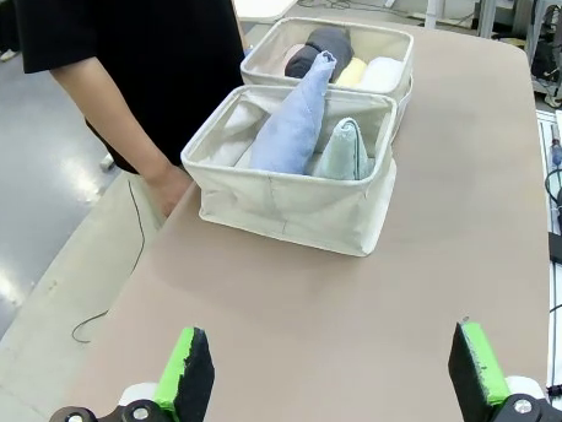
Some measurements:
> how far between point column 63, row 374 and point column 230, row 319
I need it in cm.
124.5
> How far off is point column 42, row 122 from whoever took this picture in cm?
264.6
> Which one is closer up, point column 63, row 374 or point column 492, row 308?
point column 492, row 308
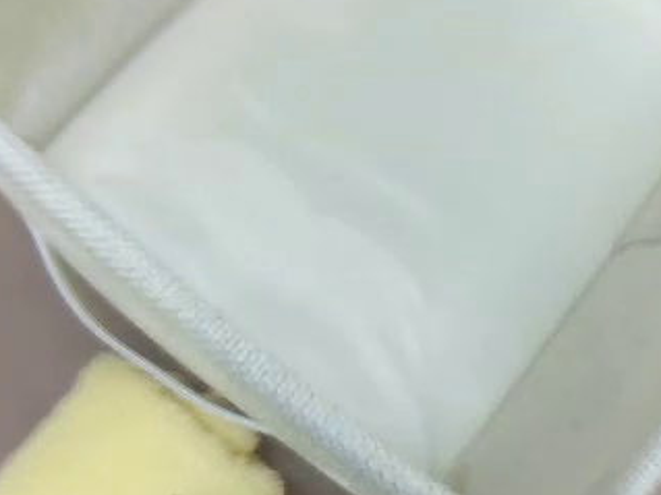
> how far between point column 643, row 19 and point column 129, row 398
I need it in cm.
27.4
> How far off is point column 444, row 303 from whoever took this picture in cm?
28.0
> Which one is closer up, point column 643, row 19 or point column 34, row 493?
point column 34, row 493
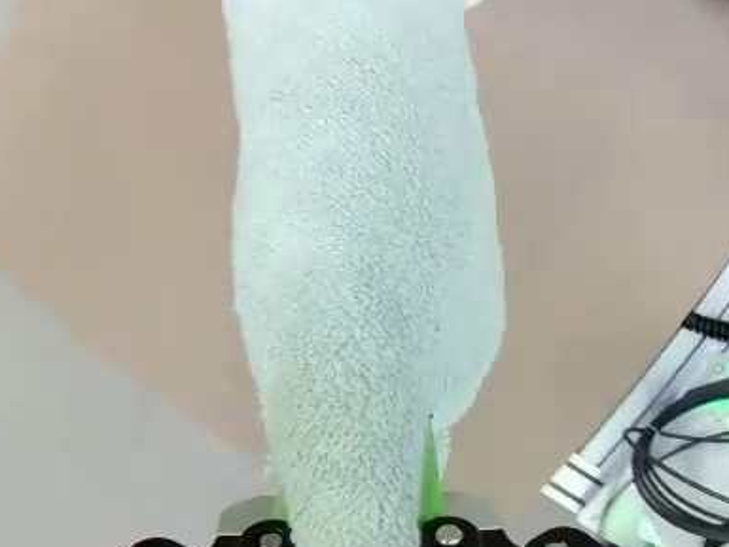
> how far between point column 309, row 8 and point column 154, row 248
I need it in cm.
41.1
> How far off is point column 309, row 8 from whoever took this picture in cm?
15.8
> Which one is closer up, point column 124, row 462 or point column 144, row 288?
point column 144, row 288
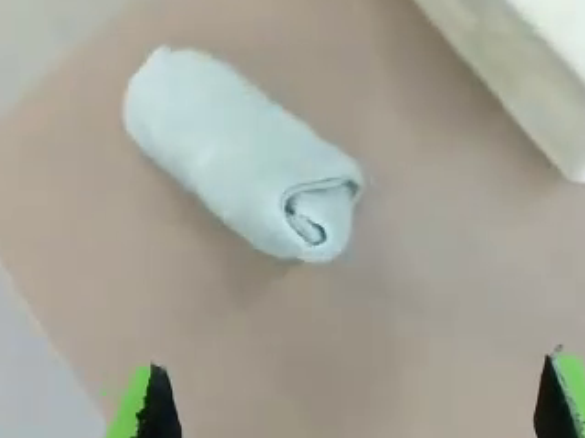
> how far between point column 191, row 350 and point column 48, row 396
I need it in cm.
104.7
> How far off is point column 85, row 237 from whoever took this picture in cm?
49.3
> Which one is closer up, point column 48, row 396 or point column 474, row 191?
point column 474, row 191
